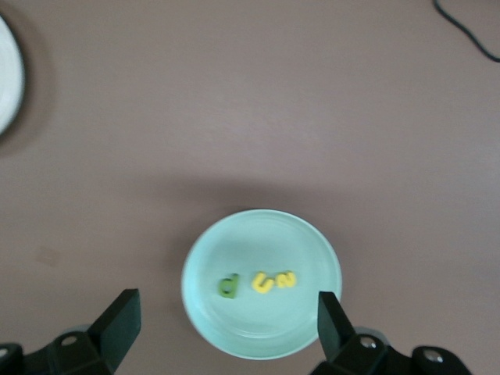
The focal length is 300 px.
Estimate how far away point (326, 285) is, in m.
0.395
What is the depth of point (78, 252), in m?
0.402
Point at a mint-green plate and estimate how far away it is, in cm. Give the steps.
Position in the image: (254, 324)
Endpoints: (222, 349), (297, 217)
Span in the image = sqrt((297 - 222)^2 + (349 - 217)^2) = 152 px
Physical span: about 19.9 cm
Depth = focal length * physical span / span in the image = 300 * 19.9 / 152 = 39.3 cm
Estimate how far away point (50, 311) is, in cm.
41.0
